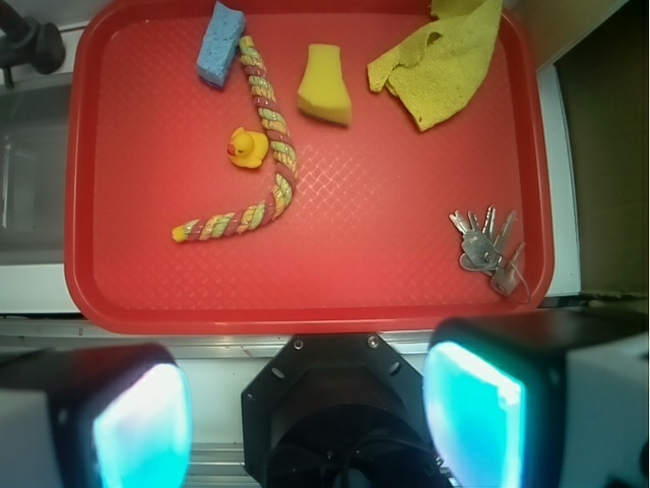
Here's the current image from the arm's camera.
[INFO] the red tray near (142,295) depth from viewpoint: 0.280 meters
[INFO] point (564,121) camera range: 0.303 meters
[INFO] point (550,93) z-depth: 0.304 meters
